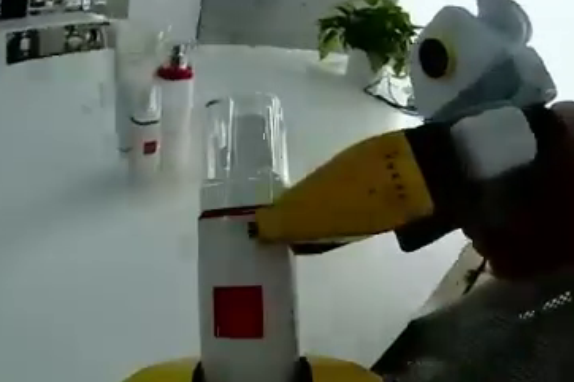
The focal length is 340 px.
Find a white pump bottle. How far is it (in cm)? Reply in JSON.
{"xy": [243, 327], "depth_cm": 9.3}
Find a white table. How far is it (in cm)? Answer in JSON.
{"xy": [40, 232], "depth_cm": 29.0}
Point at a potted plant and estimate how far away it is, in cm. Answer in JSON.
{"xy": [365, 18], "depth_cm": 94.5}
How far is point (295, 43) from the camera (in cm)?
279.7
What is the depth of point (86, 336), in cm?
21.5
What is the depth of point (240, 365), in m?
0.09
